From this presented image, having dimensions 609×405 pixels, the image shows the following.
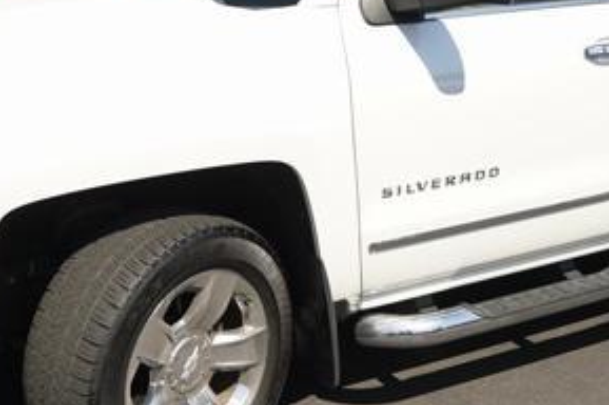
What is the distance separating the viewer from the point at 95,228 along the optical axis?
3.02 meters

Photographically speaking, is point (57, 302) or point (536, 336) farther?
point (536, 336)

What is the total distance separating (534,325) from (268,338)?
1.72 metres

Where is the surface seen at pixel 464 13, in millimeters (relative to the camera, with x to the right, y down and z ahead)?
(524, -616, 3354)

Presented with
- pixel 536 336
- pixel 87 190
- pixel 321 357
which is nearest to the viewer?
pixel 87 190

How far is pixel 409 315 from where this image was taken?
3.53 metres

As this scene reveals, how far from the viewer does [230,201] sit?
10.7ft

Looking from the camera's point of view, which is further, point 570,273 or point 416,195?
point 570,273

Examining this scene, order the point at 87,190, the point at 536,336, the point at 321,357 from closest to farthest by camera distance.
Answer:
1. the point at 87,190
2. the point at 321,357
3. the point at 536,336

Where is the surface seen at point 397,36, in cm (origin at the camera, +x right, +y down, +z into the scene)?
(29, -51, 320)

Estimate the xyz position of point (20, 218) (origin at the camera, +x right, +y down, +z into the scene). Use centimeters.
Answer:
(-79, 4, 291)

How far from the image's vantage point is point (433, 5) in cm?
309

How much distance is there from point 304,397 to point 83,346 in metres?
1.31

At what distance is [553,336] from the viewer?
442cm

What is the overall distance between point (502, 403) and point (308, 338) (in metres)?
0.88

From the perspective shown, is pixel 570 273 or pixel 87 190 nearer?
pixel 87 190

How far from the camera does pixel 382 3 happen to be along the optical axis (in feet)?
10.4

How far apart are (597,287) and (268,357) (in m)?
1.30

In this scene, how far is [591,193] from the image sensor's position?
372 centimetres

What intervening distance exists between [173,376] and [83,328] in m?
0.39

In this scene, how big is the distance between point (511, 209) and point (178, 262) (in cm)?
123

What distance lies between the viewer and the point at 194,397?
315cm

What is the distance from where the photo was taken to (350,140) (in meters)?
3.12
